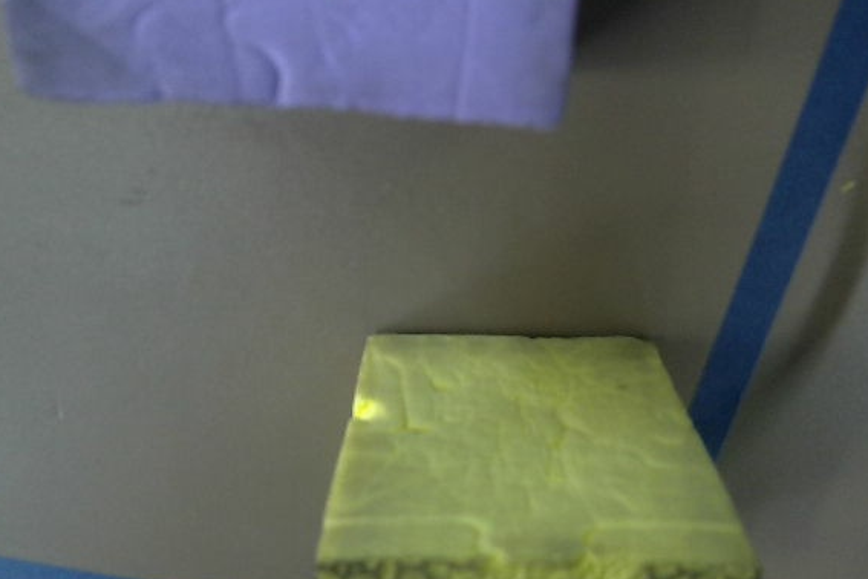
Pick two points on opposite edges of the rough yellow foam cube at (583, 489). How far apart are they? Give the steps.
Actual span: about 5.9 cm
Endpoints: (331, 489), (724, 489)
Span in pixels = 724 - 331 = 393 px
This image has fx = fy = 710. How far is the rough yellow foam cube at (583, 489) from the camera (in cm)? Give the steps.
Distance = focal length * actual span / span in pixels = 710 * 5.9 / 393 = 10.7 cm
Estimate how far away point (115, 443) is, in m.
0.170
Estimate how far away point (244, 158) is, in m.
0.139
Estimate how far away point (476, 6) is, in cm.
7.1
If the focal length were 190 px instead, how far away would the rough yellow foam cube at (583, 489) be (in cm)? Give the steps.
Distance = focal length * actual span / span in pixels = 190 * 5.9 / 393 = 2.9 cm
